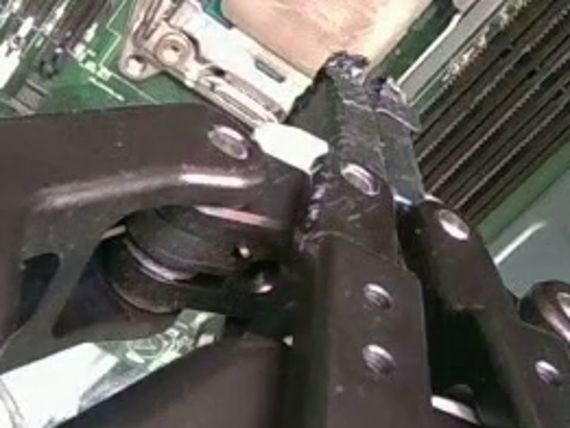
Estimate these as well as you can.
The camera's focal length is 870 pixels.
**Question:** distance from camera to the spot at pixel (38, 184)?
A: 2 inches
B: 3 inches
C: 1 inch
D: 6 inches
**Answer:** B

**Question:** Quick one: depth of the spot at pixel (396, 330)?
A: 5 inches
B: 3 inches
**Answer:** B

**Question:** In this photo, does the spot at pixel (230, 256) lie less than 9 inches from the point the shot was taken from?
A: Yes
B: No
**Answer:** A

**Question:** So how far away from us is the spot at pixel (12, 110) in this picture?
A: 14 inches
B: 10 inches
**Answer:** B

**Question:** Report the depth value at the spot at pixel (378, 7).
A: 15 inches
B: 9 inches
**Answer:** B

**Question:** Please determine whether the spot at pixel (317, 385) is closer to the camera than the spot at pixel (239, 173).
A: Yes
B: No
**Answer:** A

